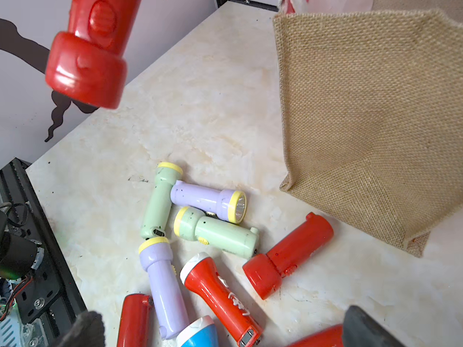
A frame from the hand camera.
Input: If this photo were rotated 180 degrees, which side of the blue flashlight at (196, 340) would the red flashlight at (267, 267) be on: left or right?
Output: Left
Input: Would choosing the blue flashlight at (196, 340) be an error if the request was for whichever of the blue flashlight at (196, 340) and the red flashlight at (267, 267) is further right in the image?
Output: Yes
